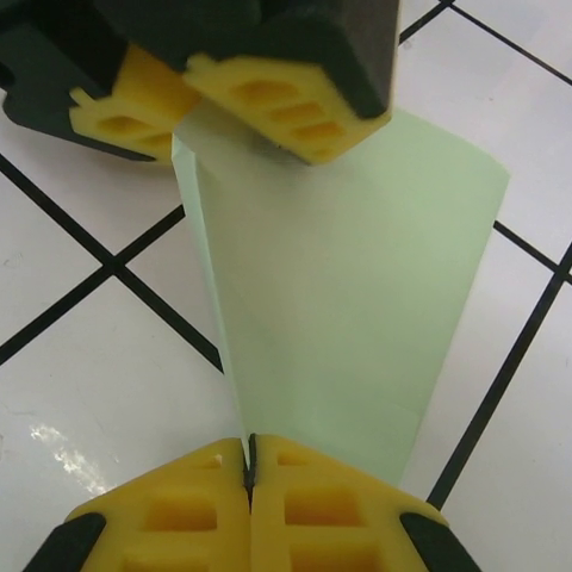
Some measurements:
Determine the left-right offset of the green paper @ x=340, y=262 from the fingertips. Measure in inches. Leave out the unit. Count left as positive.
-1.0
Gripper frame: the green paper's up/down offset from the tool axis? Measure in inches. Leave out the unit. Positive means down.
-0.8
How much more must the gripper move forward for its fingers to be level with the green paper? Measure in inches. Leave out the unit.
2.1
